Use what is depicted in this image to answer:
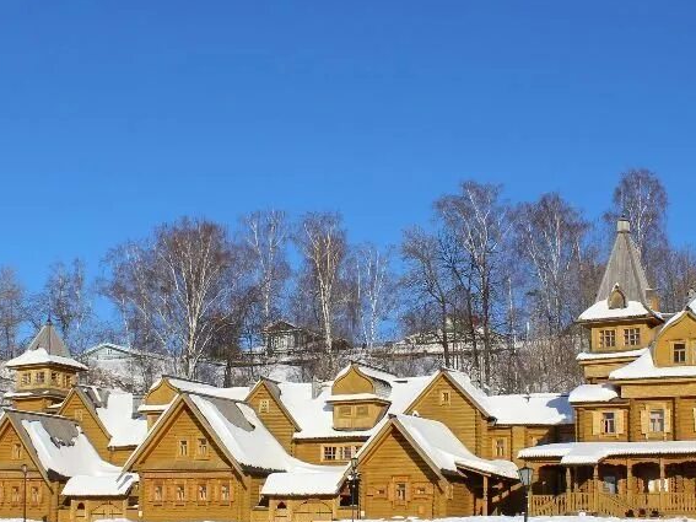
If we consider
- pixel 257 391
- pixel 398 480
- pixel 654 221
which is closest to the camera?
pixel 398 480

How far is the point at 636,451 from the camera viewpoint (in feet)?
152

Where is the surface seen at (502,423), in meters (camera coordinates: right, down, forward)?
(6.52, 6.84, 54.32)

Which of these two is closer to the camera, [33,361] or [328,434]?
[328,434]

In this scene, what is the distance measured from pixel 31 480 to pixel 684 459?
2880 cm

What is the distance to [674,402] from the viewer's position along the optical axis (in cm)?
4877

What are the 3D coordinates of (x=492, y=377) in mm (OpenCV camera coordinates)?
(8363, 6750, 74478)

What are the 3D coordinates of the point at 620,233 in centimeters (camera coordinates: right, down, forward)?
(1223, -120, 5818)

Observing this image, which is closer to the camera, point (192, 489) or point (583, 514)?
point (583, 514)

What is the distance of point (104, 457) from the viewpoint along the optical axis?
61912 mm

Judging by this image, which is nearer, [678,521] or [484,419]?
[678,521]

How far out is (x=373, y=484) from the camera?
49479mm

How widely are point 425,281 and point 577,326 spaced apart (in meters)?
9.27

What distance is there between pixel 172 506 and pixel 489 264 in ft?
88.4

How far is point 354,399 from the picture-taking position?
186 ft

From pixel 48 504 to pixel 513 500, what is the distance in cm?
2088

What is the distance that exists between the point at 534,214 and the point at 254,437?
27.7 meters

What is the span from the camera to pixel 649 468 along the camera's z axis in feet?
157

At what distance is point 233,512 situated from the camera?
2085 inches

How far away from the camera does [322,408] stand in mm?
59799

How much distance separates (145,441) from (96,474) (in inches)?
261

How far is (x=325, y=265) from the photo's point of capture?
76083mm

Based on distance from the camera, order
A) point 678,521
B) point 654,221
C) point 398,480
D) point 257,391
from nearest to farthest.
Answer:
point 678,521
point 398,480
point 257,391
point 654,221
